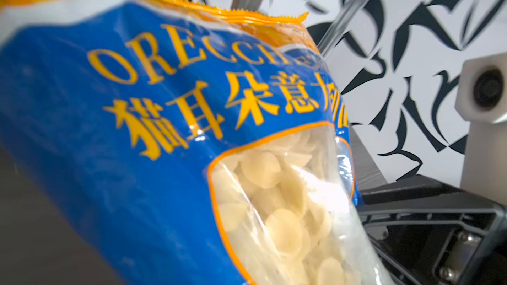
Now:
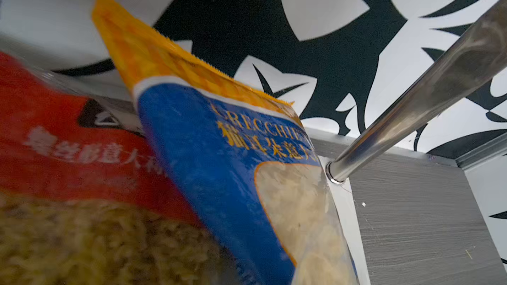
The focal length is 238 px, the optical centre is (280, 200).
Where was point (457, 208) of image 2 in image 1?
hidden
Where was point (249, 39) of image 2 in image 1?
out of view
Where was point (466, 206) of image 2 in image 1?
hidden
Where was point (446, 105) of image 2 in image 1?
out of view
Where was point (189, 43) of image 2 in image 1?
out of view
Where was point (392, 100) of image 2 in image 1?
out of view
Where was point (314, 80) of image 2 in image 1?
out of view
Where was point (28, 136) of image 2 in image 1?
out of view
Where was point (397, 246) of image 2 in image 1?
hidden
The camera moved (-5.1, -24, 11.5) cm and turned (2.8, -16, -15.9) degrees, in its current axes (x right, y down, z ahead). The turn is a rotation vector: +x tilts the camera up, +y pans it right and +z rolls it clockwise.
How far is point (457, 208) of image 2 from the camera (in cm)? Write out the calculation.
Same point in image 1: hidden, so can't triangulate
Estimated depth ≈ 53.3 cm
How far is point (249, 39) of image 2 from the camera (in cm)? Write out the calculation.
Same point in image 1: out of view, so can't triangulate
Estimated depth ≈ 27.7 cm
